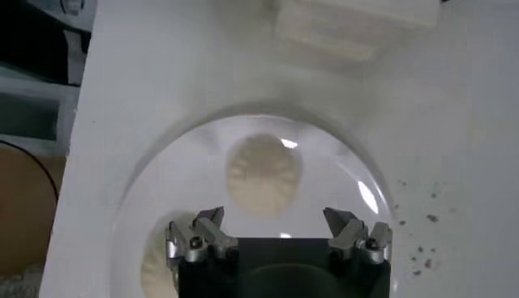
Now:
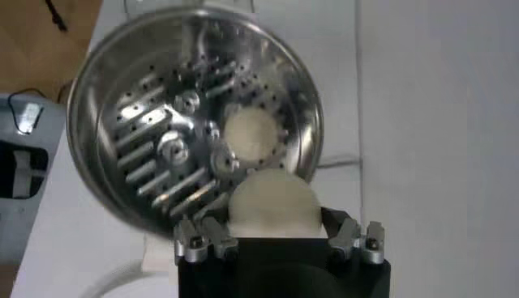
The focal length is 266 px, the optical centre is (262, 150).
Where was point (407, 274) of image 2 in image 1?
out of view
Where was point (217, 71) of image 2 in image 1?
out of view
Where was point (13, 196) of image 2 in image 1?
[68, 82]
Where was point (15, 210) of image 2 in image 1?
[72, 98]
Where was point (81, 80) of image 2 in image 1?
out of view
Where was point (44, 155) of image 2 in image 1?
hidden
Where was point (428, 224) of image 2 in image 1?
out of view
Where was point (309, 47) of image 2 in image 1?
out of view
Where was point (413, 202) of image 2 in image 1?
out of view
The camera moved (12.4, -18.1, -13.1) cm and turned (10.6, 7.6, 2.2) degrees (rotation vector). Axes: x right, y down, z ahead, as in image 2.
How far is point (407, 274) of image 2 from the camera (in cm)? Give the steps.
In image 1: out of view, so can't triangulate
Depth: about 44.7 cm
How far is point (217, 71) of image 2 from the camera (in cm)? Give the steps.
In image 1: out of view, so can't triangulate
Depth: about 41.0 cm
